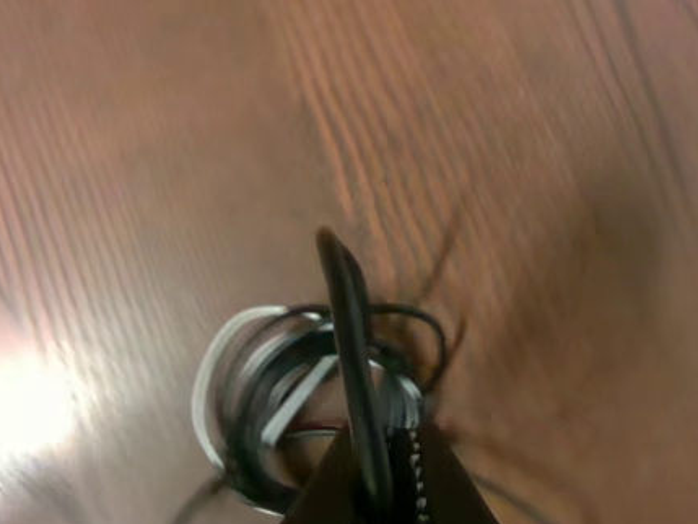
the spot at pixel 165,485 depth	11.1 in
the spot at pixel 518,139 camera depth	12.7 in
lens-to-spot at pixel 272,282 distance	11.8 in
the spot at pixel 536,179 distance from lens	12.6 in
